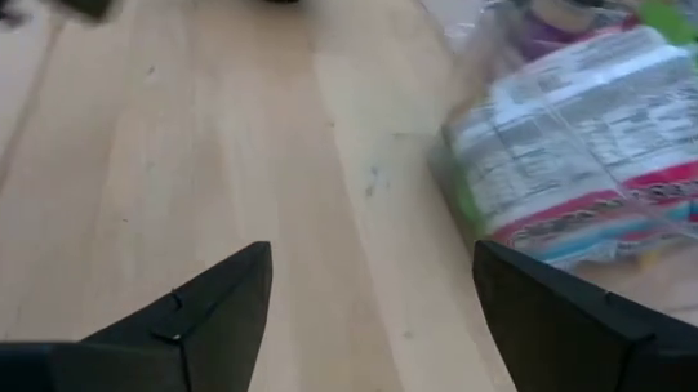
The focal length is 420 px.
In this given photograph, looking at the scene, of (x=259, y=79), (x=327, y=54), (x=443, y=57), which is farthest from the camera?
(x=443, y=57)

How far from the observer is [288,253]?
8.92 inches

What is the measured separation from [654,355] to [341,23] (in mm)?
401

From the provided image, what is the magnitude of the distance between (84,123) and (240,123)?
9.5 centimetres

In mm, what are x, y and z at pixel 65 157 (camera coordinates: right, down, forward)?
(-161, -22, 227)

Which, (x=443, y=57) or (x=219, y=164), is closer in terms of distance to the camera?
(x=219, y=164)

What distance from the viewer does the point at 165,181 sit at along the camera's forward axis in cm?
23.5

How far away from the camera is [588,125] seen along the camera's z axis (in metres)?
0.226

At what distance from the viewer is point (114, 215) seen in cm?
21.3

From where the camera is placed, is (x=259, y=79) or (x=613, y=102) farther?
(x=259, y=79)

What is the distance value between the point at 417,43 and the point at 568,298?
387 mm

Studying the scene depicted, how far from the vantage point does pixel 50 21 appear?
0.978 feet

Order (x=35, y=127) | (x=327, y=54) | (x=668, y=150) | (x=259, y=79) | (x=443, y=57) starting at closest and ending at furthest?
(x=668, y=150), (x=35, y=127), (x=259, y=79), (x=327, y=54), (x=443, y=57)

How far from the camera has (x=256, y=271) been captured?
0.089m

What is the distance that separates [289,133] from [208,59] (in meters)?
0.097

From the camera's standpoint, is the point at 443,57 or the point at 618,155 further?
the point at 443,57

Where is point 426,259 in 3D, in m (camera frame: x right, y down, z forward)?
(0.045, 0.038, 0.249)

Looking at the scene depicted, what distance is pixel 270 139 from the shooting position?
0.913 ft

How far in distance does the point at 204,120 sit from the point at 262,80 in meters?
0.065

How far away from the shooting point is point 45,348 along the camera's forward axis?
1.35 inches

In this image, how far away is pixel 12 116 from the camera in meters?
0.235

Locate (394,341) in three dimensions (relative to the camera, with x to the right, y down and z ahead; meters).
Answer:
(0.022, 0.073, 0.211)

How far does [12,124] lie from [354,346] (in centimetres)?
23.2
